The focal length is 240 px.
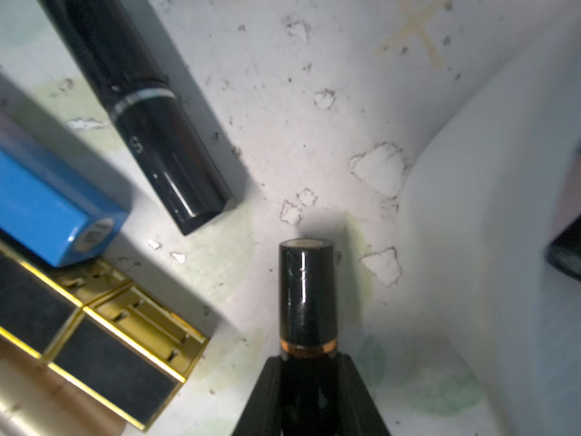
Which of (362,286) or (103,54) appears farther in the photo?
(362,286)

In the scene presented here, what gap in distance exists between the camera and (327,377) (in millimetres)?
76

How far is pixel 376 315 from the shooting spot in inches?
3.86

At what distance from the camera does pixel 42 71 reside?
0.293ft

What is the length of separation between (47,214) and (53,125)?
3.6cm

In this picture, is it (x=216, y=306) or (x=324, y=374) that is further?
(x=216, y=306)

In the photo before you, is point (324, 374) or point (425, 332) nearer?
point (324, 374)

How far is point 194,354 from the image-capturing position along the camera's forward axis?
8.9 centimetres

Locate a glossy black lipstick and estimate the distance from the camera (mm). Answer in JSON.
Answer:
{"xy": [308, 287], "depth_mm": 77}

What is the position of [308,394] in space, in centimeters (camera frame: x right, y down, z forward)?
(0.6, 5.2, 7.5)

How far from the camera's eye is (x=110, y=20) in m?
0.073

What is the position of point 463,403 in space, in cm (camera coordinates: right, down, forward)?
(7.6, 7.6, 10.2)

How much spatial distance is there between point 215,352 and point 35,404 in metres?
0.057

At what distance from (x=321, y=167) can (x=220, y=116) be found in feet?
0.132

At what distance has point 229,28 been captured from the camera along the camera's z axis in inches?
3.45

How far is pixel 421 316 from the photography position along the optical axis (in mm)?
98

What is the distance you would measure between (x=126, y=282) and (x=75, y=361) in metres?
0.025

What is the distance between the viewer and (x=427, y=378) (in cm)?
10.1
